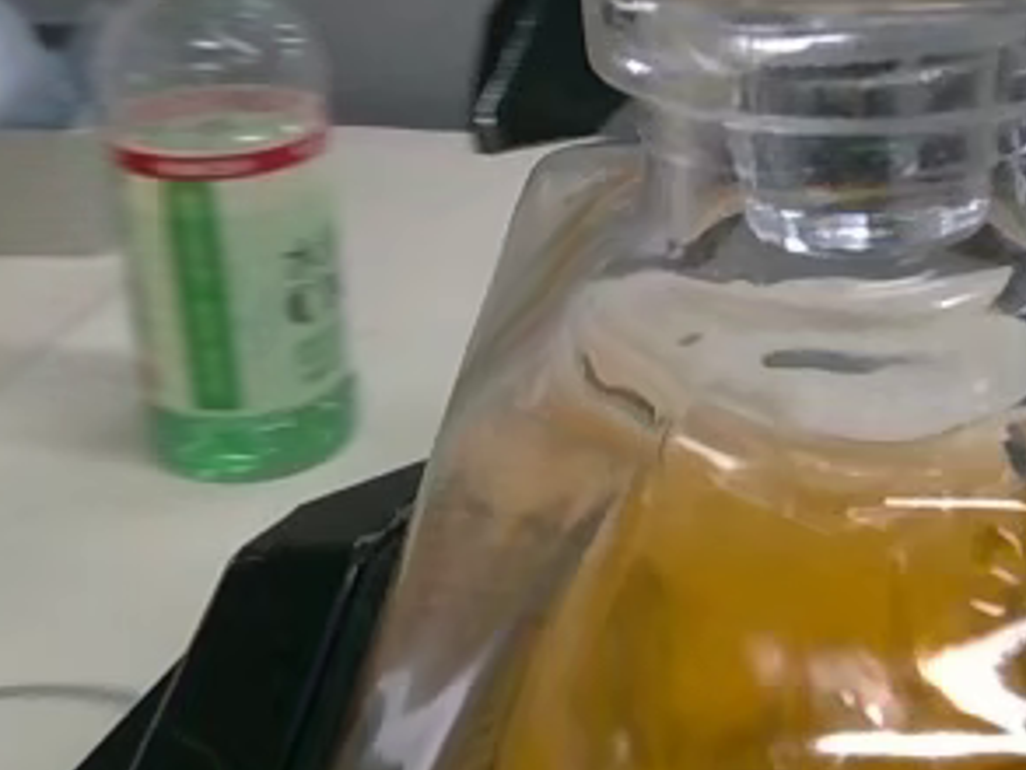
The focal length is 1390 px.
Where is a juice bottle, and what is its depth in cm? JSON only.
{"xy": [229, 215], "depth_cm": 38.0}
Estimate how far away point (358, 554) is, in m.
0.072
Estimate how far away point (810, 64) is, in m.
0.072
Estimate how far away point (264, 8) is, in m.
0.379
